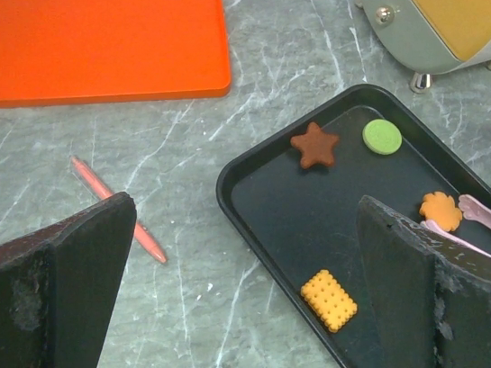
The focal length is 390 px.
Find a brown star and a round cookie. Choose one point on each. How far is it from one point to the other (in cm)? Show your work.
Brown star: pixel (314, 143), depth ≈ 41.5 cm
Round cookie: pixel (380, 134), depth ≈ 44.0 cm
Difference in the image plane ≈ 7.9 cm
Depth difference = 44.0 - 41.5 = 2.5 cm
Total distance = √(difference in the image plane² + depth difference²) = √(7.9² + 2.5²) = 8.3 cm
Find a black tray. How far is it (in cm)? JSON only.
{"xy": [287, 205], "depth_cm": 39.9}
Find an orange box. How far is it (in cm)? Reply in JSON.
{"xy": [62, 37], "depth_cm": 46.9}
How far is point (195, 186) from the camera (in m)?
0.398
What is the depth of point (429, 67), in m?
0.437
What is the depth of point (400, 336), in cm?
10.2
